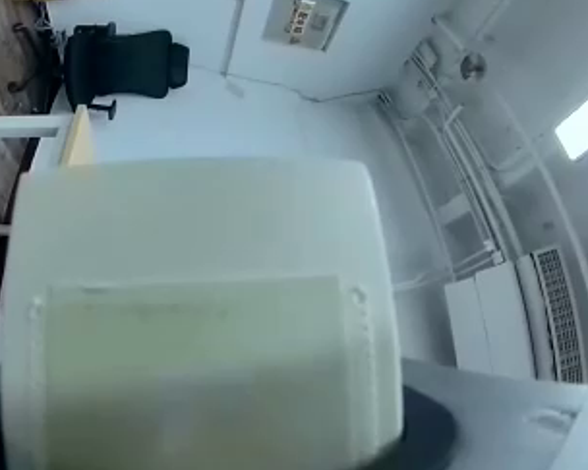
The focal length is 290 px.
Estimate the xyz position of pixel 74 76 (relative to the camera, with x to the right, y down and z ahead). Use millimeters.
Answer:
(-1266, -972, 1259)

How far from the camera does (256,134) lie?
87.64 inches

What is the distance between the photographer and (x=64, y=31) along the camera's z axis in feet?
4.390

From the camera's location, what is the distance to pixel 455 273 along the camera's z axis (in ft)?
7.517

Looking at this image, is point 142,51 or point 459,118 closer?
point 142,51

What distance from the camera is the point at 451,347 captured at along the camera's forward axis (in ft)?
7.384

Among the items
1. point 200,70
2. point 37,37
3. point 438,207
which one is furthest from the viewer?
point 438,207

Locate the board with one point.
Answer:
(192, 279)

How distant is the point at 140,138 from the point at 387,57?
223.1 centimetres

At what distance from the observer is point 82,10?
4.308 feet

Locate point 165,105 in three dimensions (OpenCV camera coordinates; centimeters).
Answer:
(-96.8, -103.4, 199.9)

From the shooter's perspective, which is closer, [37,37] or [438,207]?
[37,37]

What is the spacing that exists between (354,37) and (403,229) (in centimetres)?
158.6

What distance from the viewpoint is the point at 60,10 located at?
4.056 ft

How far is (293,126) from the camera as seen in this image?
2422mm

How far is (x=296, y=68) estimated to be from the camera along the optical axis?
2.326 m

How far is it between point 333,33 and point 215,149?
4.416 feet

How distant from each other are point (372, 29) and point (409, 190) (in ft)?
4.510
